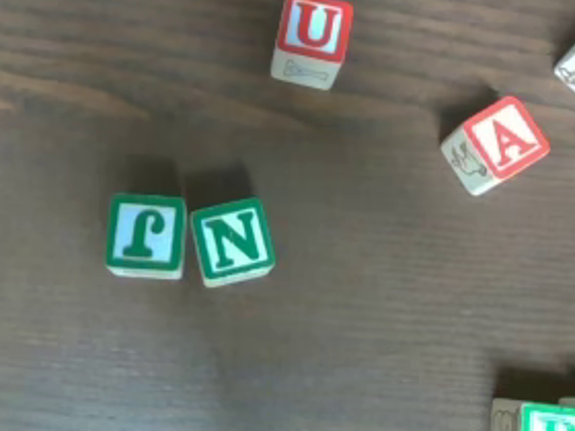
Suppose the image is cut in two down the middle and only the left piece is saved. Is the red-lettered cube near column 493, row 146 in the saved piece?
No

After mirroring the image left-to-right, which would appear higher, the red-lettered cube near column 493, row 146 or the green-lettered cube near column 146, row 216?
The red-lettered cube

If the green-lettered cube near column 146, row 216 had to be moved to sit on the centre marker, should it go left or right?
Right

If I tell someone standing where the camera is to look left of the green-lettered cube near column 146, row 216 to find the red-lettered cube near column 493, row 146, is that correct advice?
No

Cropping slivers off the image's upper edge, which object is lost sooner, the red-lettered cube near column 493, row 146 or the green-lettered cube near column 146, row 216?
The red-lettered cube

